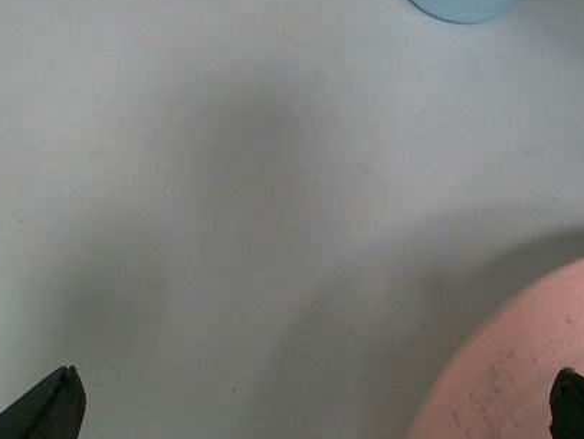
Prompt: Estimate the distance from the camera to the spot at pixel [393, 55]. Answer in millimetres.
Response: approx. 247 mm

Prompt: How long would a straight line from the spot at pixel [420, 291] to the spot at pixel [364, 380] be, in millimetres?
Response: approx. 38 mm

Prompt: What's the z-distance of the spot at pixel [169, 374] from the camera, in millimetres?
Response: approx. 183 mm

Prompt: Looking at this photo, is the spot at pixel [576, 62] or the spot at pixel [420, 291] farther from where the picture was taken?
Response: the spot at pixel [576, 62]

